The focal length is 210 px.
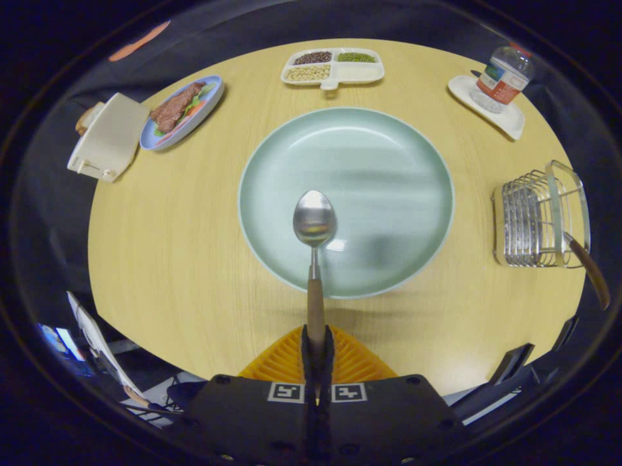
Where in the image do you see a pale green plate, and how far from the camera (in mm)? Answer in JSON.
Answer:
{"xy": [371, 162], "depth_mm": 192}

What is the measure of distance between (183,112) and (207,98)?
0.05 metres

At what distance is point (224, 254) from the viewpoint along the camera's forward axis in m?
0.21

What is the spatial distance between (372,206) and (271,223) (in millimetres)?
96

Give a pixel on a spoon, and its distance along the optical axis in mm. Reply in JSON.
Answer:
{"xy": [314, 226], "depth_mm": 181}

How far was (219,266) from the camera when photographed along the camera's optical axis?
211 millimetres

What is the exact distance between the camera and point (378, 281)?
0.17m

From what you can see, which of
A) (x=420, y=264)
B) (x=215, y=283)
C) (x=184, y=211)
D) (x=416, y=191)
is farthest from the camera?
(x=184, y=211)

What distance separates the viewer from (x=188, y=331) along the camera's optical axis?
0.688ft

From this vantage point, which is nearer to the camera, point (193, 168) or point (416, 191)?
point (416, 191)

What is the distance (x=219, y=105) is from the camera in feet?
0.86

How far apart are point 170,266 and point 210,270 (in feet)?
0.24

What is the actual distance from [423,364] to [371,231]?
176mm

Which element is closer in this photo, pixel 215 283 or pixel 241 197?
pixel 241 197

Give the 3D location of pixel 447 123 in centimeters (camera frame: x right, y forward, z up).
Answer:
(17.3, 18.9, 16.7)

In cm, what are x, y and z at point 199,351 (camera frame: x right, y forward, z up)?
(-15.4, 20.4, -17.9)

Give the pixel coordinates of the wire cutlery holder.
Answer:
(537, 220)

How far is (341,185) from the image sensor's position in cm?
19.5

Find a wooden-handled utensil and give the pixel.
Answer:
(589, 269)

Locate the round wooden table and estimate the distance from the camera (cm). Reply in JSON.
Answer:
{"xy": [177, 258], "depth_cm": 22.5}

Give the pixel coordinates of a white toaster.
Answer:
(106, 135)

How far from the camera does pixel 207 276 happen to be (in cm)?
21.3

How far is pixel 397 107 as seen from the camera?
20.6cm
